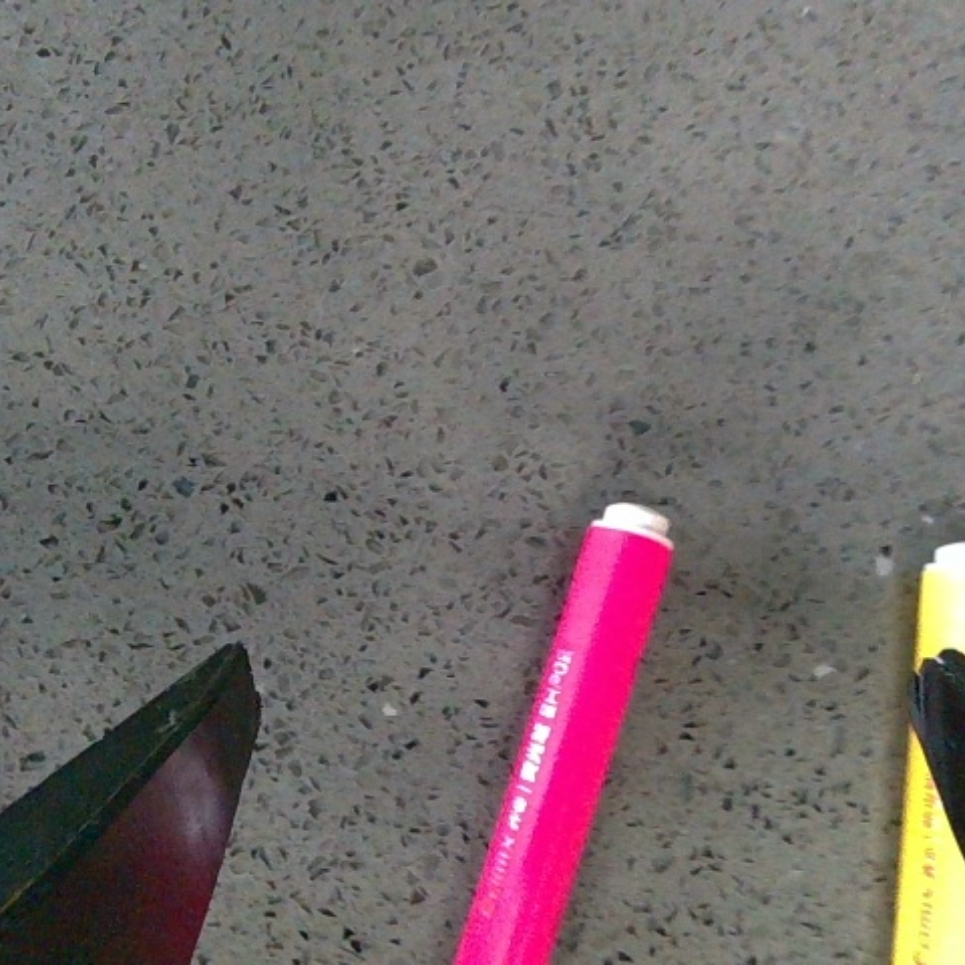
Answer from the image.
Prompt: gripper axis vs the pink pen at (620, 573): inside 3 cm? Return a boolean.
Response: true

Prompt: In the approach direction, what's the distance between the fingertips and the pink pen?
Response: Roughly 3.5 cm.

